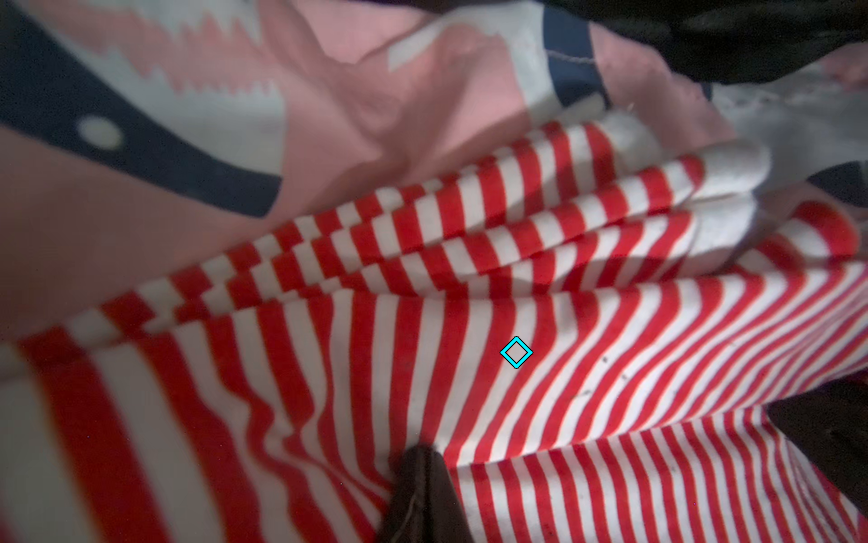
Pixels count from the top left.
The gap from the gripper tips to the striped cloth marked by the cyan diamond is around 2 in.
